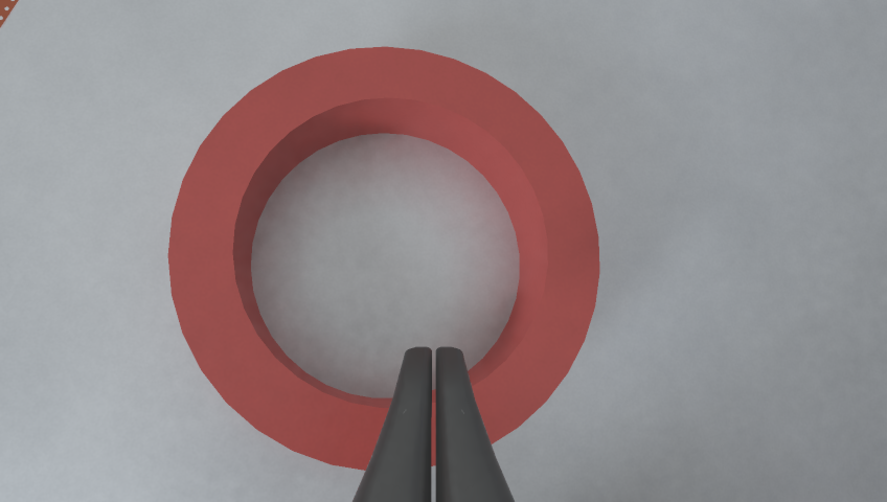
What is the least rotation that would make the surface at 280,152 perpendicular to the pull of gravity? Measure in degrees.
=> 90°
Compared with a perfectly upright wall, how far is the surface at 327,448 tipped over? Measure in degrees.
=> 90°
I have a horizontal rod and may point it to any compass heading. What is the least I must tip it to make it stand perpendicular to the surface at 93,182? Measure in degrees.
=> 90°
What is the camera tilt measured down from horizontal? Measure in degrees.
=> 76°
